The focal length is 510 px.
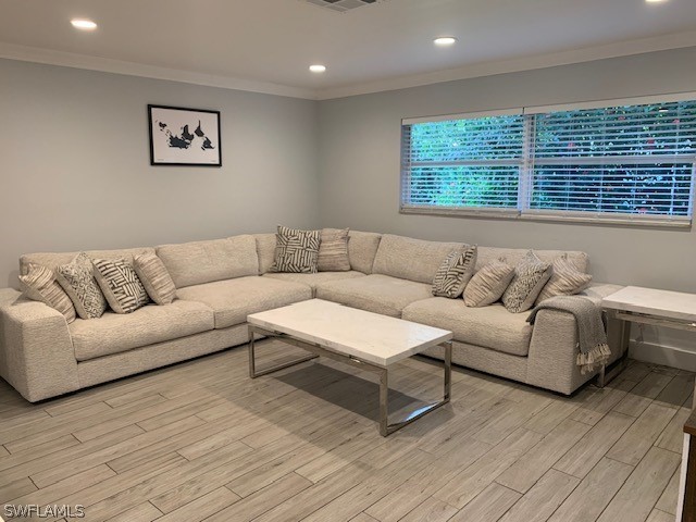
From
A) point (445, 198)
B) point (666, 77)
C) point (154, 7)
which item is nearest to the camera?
point (154, 7)

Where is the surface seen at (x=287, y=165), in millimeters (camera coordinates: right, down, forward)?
(-683, -1077, 5801)

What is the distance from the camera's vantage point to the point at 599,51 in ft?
12.6

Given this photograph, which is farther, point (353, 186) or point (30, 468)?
point (353, 186)

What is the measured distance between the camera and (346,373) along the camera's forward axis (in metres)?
3.75

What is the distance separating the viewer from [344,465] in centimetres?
255

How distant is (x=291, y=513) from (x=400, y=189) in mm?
3761

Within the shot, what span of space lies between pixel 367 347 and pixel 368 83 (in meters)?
3.42

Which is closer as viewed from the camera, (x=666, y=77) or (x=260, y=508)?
(x=260, y=508)

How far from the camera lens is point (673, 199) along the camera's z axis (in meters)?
3.71

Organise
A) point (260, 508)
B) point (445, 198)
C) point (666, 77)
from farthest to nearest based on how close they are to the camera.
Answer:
point (445, 198), point (666, 77), point (260, 508)

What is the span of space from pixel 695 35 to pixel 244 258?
3975mm

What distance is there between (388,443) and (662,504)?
1274 millimetres

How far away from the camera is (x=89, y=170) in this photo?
4.31 m

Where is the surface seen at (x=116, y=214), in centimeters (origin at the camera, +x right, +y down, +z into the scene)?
(-203, -41, 450)

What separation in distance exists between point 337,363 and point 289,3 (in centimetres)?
248

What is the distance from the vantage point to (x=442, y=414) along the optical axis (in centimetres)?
309

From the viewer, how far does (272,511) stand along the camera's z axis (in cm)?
219

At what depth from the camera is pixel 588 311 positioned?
329cm

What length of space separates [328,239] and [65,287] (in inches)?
101

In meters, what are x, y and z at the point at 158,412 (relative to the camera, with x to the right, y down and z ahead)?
(-1.16, 0.92, 3.12)

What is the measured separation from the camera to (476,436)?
9.30ft

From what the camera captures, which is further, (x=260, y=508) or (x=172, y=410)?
(x=172, y=410)
